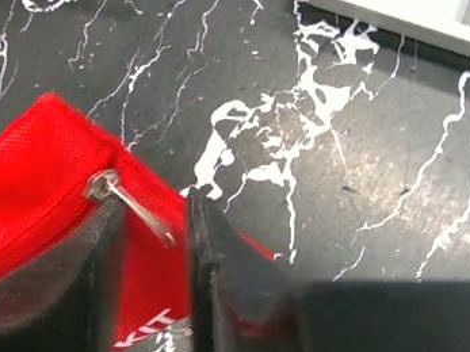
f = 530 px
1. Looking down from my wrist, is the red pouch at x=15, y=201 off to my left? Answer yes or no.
Yes
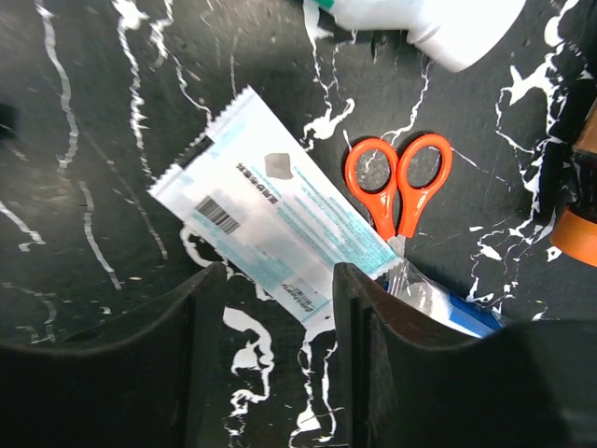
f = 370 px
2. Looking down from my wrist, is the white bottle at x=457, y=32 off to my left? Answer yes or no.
No
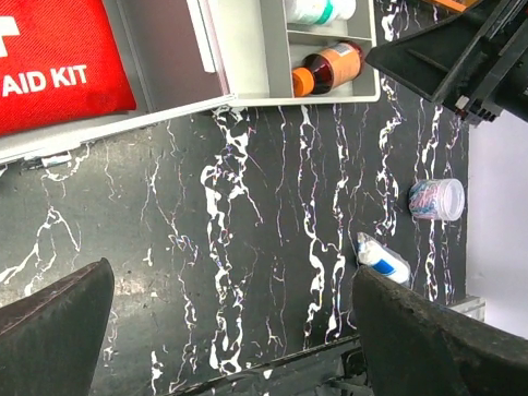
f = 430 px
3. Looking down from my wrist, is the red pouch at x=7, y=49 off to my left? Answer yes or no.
Yes
